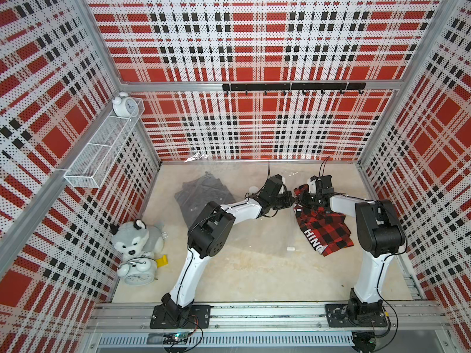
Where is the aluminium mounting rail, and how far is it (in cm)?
(421, 316), 76.0 cm
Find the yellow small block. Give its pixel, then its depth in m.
(163, 261), 0.850 m
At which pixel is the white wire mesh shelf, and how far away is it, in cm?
(90, 169), 69.4 cm
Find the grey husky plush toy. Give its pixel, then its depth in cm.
(134, 239), 73.9 cm
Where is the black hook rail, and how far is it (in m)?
(322, 87), 0.893 m
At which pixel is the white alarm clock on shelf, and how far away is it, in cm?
(123, 106), 81.0 cm
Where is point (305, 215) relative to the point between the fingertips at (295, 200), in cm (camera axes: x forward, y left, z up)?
0.2, -4.7, -6.7
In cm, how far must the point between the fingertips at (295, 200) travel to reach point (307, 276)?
31.7
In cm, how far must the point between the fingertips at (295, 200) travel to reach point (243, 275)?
38.7
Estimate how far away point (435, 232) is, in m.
0.788
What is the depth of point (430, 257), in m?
0.814
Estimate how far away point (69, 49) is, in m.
0.679
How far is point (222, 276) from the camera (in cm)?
84.7
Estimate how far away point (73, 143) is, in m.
0.688
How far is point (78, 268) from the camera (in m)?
0.705
